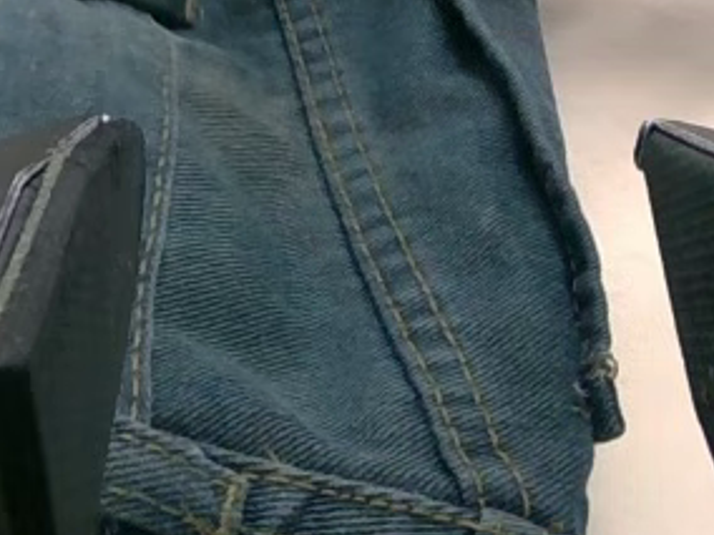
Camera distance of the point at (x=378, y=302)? Its depth is about 0.195 m.
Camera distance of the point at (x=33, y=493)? Its depth is about 0.064 m.
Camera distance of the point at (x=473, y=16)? Its depth is about 0.237 m.
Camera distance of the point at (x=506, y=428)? Its depth is about 0.177 m.
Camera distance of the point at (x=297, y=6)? Its depth is about 0.251 m.
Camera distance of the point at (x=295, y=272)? Its depth is about 0.193 m.
